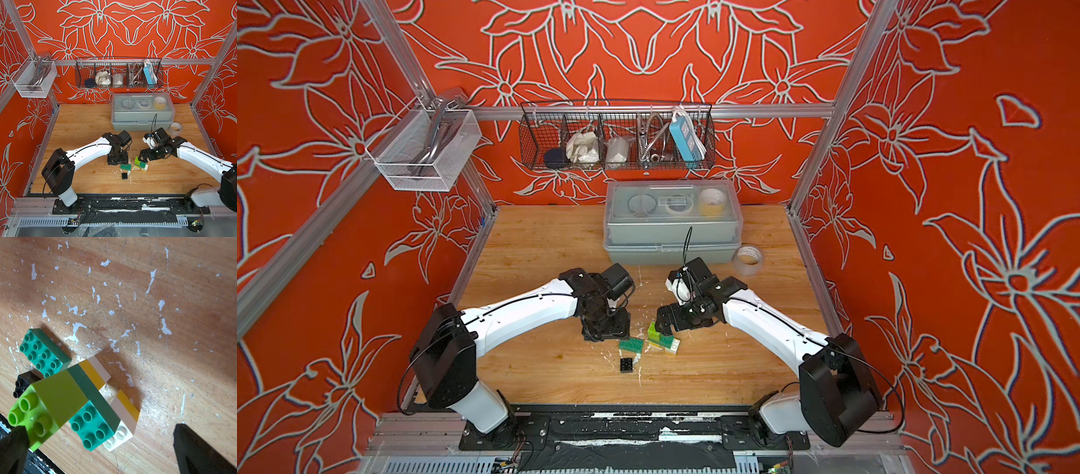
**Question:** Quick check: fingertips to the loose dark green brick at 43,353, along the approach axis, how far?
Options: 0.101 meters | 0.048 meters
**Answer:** 0.101 meters

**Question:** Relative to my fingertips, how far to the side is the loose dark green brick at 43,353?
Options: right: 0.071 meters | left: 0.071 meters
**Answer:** left: 0.071 meters

